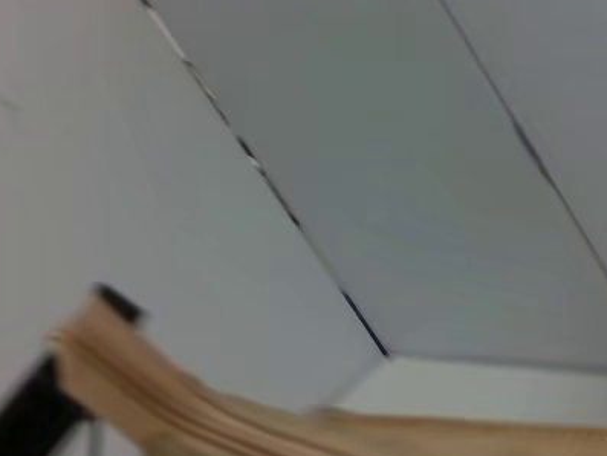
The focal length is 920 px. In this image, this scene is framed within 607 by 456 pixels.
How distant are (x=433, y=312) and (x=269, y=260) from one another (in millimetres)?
194

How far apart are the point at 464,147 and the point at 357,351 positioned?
15.13 inches

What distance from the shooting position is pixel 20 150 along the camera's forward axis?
875 millimetres

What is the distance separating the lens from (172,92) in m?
0.933

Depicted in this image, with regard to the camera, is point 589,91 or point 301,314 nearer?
point 589,91

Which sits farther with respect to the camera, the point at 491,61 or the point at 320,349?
the point at 320,349

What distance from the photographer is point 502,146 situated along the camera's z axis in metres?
0.646

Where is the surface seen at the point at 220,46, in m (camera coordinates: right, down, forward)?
(-0.077, -0.170, 0.870)

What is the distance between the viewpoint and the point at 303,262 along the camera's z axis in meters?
0.986

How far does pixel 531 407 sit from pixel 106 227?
0.432 meters

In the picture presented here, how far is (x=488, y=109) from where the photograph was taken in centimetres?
63.2

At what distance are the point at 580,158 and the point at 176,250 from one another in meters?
0.465

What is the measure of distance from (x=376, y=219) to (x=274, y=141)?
135 millimetres

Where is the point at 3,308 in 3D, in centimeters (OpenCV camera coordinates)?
(-26.7, 7.1, 86.7)

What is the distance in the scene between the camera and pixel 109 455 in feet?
2.998

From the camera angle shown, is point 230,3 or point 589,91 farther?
point 230,3

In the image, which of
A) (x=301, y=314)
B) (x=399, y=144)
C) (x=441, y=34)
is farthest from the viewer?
(x=301, y=314)

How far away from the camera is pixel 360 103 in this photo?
2.464 ft

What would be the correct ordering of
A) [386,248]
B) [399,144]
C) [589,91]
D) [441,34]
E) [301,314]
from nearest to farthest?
[589,91] < [441,34] < [399,144] < [386,248] < [301,314]

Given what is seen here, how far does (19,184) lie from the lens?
0.874m

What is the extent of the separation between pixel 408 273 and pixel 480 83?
0.275 meters

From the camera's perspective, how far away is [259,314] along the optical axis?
96.5 centimetres

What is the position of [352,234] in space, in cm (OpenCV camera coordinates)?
(4.7, 0.7, 89.6)
